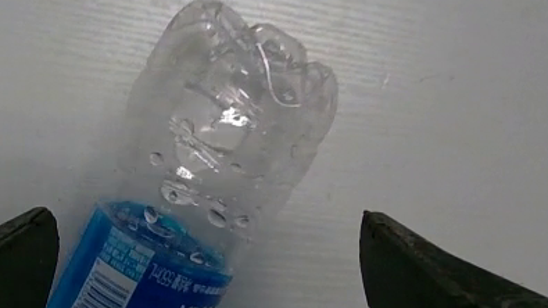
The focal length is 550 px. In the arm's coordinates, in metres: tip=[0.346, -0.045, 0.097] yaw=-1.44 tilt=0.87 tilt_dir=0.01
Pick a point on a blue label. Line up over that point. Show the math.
Blue label: pixel (139, 292)
Where the gripper would land: (187, 196)
Gap right in the image ≈ -0.018 m
Gap up in the image ≈ -0.025 m
Image right, in the arm's axes = (cos(yaw), sin(yaw)) = (cos(-1.44), sin(-1.44)) = (0.130, -0.991)
Image up, in the arm's axes = (-sin(yaw), cos(yaw)) = (0.991, 0.130)
Move = gap right · image right + gap up · image up = -0.018 · (0.130, -0.991) + (-0.025) · (0.991, 0.130) = (-0.027, 0.015) m
Goal = tip + move = (0.346, -0.045) + (-0.027, 0.015) = (0.319, -0.030) m
Length of the move = √((-0.027)² + 0.015²) = 0.031 m
Lined up before moving (within 0.02 m)? 0.031 ≥ 0.02, so no
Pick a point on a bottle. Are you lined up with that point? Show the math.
Bottle: pixel (230, 108)
Where the gripper would land: (187, 196)
Gap right in the image ≈ 0.019 m
Gap up in the image ≈ 0.036 m
Image right, in the arm's axes = (cos(yaw), sin(yaw)) = (cos(-1.44), sin(-1.44)) = (0.130, -0.991)
Image up, in the arm's axes = (-sin(yaw), cos(yaw)) = (0.991, 0.130)
Move = gap right · image right + gap up · image up = 0.019 · (0.130, -0.991) + 0.036 · (0.991, 0.130) = (0.038, -0.014) m
Goal = tip + move = (0.346, -0.045) + (0.038, -0.014) = (0.384, -0.059) m
Length of the move = √(0.038² + (-0.014)²) = 0.040 m
Lined up (within 0.02 m)? 0.040 ≥ 0.02, so no
